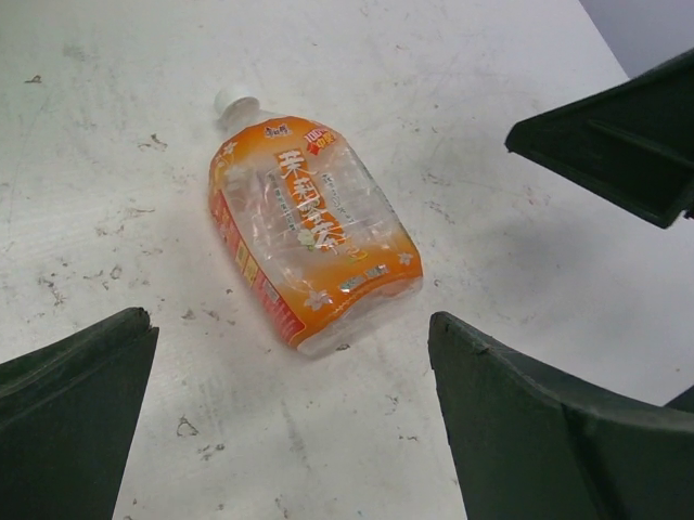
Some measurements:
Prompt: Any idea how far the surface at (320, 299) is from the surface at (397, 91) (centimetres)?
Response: 26.8cm

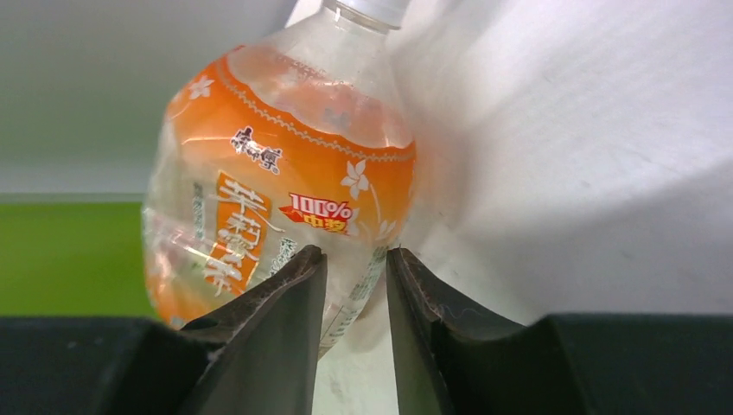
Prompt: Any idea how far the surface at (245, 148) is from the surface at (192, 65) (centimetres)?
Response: 23.6cm

